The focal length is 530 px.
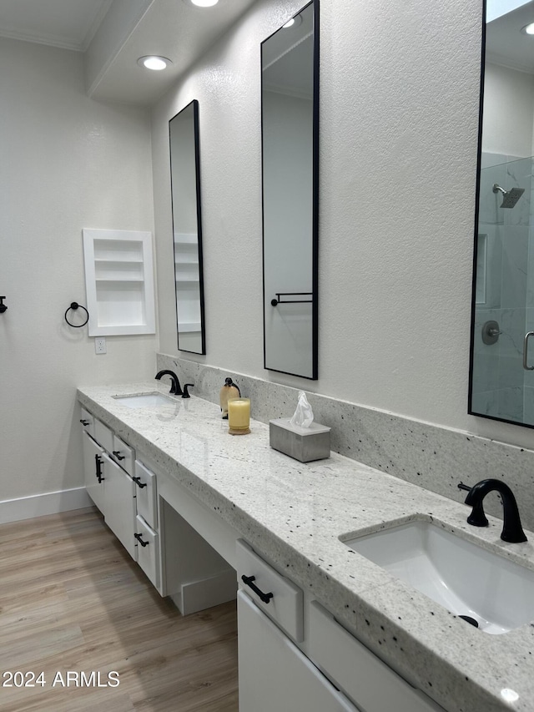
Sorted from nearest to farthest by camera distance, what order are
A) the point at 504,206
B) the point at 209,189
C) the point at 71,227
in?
1. the point at 504,206
2. the point at 209,189
3. the point at 71,227

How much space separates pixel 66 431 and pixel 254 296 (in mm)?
1709

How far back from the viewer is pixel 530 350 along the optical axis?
1141 mm

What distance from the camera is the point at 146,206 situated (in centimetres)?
342

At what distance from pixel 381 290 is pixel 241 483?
2.32 ft

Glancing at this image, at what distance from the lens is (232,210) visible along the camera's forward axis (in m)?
2.46

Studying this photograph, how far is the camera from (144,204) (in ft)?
11.2

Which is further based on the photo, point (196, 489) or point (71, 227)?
point (71, 227)

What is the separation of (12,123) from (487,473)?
3.08m

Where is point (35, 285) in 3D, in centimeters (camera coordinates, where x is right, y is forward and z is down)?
(-137, 314, -42)

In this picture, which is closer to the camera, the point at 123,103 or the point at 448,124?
the point at 448,124

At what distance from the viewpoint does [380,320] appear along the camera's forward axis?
1612mm

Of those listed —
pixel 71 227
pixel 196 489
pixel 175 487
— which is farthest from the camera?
pixel 71 227

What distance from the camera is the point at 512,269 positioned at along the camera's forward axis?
118cm

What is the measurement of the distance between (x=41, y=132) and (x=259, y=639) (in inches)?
117

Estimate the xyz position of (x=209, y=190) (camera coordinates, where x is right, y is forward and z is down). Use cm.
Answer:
(-29, 267, -83)

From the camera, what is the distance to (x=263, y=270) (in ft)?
7.30

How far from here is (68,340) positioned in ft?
10.7

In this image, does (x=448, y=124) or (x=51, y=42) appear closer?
(x=448, y=124)

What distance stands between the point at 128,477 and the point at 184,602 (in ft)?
1.92

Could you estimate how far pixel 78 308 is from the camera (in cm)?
326

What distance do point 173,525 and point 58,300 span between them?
1724 millimetres

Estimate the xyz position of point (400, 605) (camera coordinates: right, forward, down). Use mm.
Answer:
(228, 900, 425)
